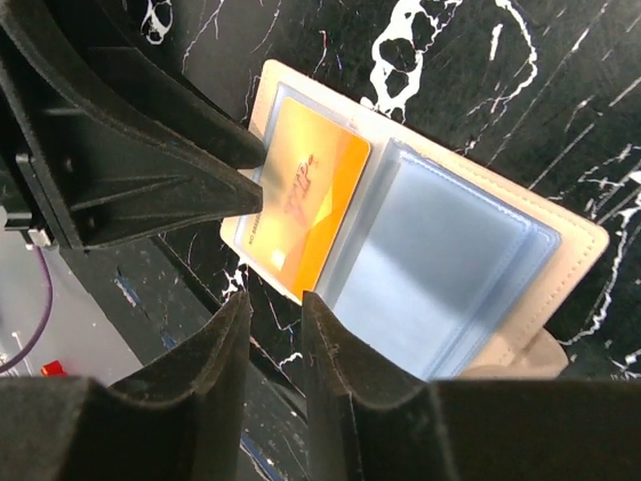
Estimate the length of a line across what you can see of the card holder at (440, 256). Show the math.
True size: about 6.7 cm
Opposite edges: (354, 228), (505, 315)
Apparent size = sqrt((505 - 354)^2 + (315 - 228)^2) = 174 px
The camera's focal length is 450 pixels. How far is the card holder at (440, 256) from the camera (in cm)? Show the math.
Depth = focal length * true size / apparent size = 450 * 6.7 / 174 = 17.3 cm
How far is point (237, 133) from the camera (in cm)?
21.1
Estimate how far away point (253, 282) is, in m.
0.264
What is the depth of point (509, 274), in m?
0.156
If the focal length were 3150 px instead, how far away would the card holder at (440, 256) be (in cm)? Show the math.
Depth = focal length * true size / apparent size = 3150 * 6.7 / 174 = 121.3 cm
